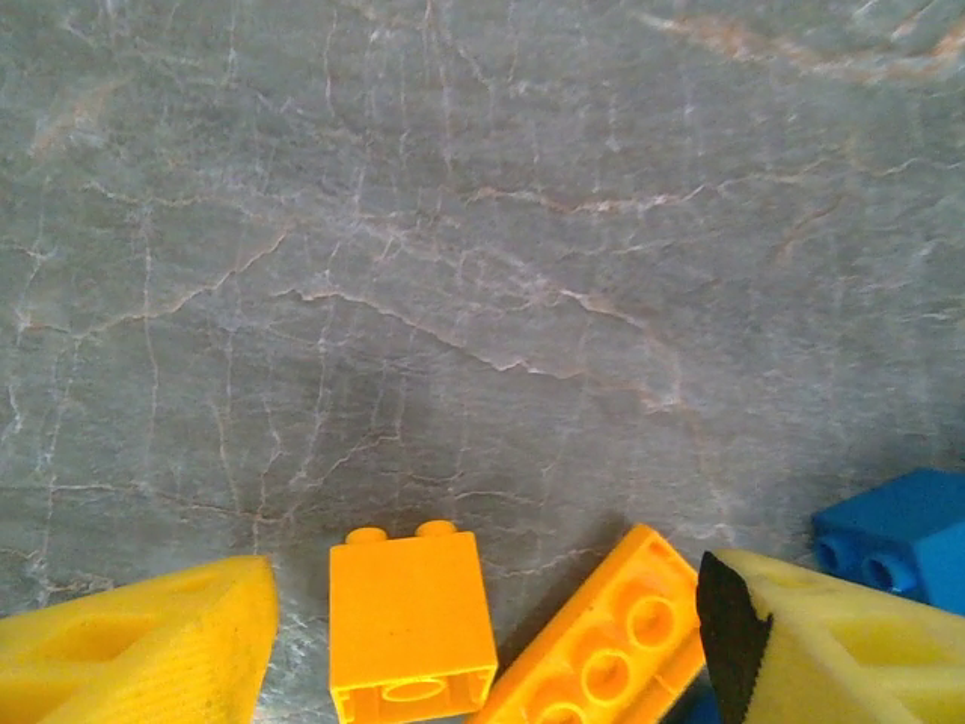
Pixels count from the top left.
Input: Which side of the image would the yellow-orange lego at (413,647) move toward on its way to the blue brick at (893,539), the left or the right?
Output: right
Input: Which way in the image should the gripper move, vertically, to back off from the yellow-orange lego at (413,647)? Reply with up or down.
Output: up
